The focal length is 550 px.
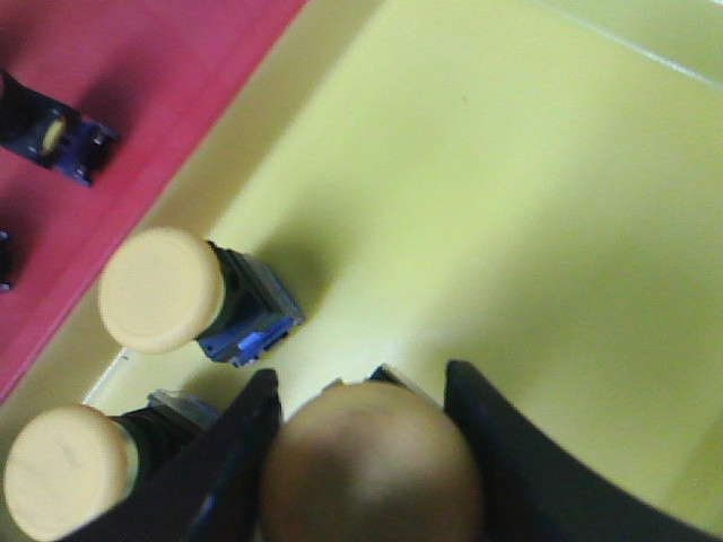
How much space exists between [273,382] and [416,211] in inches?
5.40

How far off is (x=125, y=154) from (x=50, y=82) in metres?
0.066

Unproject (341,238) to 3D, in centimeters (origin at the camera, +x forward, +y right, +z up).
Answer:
(23.5, -0.7, 0.8)

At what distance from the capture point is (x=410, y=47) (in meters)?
0.246

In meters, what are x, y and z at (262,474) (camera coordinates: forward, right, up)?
(0.090, -0.015, -0.035)

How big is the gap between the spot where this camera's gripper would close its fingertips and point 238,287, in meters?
0.089

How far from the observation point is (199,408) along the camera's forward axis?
22.5 cm

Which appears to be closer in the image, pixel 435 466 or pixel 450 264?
pixel 435 466

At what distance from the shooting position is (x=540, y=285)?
0.211 meters

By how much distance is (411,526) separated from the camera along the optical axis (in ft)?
0.283

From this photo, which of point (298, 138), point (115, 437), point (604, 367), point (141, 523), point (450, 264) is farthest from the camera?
point (298, 138)

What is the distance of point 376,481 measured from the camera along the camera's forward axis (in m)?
0.089

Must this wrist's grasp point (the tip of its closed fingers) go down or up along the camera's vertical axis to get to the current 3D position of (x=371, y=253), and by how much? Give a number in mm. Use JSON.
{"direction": "up", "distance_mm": 34}

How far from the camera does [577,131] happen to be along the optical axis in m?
0.220

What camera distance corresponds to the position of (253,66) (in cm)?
22.9

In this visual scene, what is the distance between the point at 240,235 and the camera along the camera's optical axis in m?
0.247

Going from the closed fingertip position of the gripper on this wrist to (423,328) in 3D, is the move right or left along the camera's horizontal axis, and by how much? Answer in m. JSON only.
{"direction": "right", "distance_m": 0.023}

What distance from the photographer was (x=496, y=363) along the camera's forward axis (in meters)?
0.209

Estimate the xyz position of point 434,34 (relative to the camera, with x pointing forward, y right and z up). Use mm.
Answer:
(245, 33, 98)

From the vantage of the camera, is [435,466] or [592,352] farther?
[592,352]

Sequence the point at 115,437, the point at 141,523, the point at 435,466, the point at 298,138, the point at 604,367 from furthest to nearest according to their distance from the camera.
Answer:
1. the point at 298,138
2. the point at 604,367
3. the point at 115,437
4. the point at 435,466
5. the point at 141,523

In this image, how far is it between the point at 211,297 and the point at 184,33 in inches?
6.78

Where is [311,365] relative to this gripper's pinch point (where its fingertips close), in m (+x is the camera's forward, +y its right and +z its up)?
(0.111, -0.022, -0.012)

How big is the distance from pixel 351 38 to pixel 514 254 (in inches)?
4.80

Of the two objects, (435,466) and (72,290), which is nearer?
(435,466)

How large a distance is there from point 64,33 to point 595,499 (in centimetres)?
32.8

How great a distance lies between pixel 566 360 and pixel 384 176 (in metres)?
0.102
